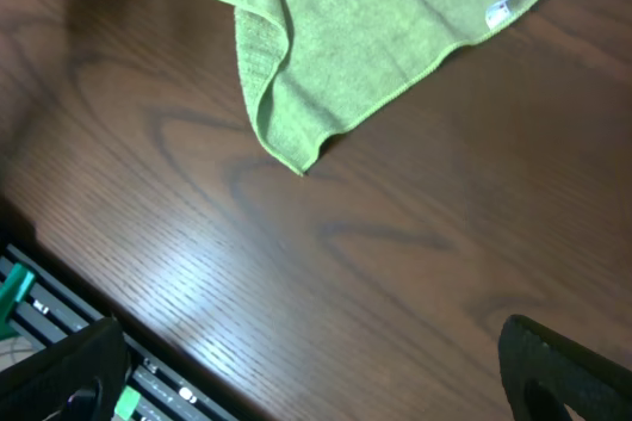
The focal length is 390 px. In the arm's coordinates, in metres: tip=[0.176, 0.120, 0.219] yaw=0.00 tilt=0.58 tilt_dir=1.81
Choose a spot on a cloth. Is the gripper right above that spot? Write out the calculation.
Cloth: at (338, 49)
Going straight down, the gripper lands at: (350, 283)
Error right in the picture: about -0.009 m
Error up in the picture: about 0.205 m
Picture right, in the arm's axes = (cos(yaw), sin(yaw)) = (cos(0.00), sin(0.00)) = (1.000, 0.000)
Picture up, in the arm's axes = (-sin(yaw), cos(yaw)) = (0.000, 1.000)
Move = error right * picture right + error up * picture up = -0.009 * (1.000, 0.000) + 0.205 * (0.000, 1.000) = (-0.009, 0.205) m
New position = tip + move = (0.176, 0.120) + (-0.009, 0.205) = (0.167, 0.325) m
Distance to move = sqrt((-0.009)^2 + 0.205^2) = 0.205 m
Lined up (within 0.02 m)? 0.205 >= 0.02, so no
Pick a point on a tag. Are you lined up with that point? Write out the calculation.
Tag: at (496, 14)
Going straight down, the gripper lands at: (350, 283)
Error right in the picture: about 0.125 m
Error up in the picture: about 0.226 m
Picture right, in the arm's axes = (cos(yaw), sin(yaw)) = (cos(0.00), sin(0.00)) = (1.000, 0.000)
Picture up, in the arm's axes = (-sin(yaw), cos(yaw)) = (0.000, 1.000)
Move = error right * picture right + error up * picture up = 0.125 * (1.000, 0.000) + 0.226 * (0.000, 1.000) = (0.125, 0.226) m
New position = tip + move = (0.176, 0.120) + (0.125, 0.226) = (0.301, 0.346) m
Distance to move = sqrt(0.125^2 + 0.226^2) = 0.258 m
Lined up (within 0.02 m)? 0.258 >= 0.02, so no
